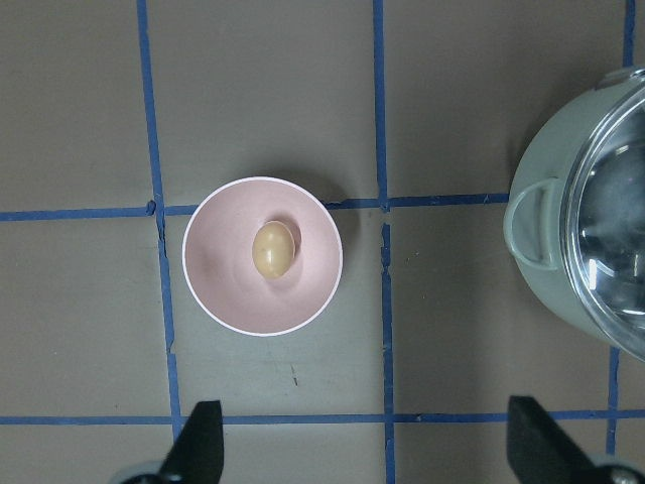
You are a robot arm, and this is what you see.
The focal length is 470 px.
(1) Tell me how far the end effector's fingertips are from the pink bowl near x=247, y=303. Give it in m. Return JSON.
Solution: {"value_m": 0.328}
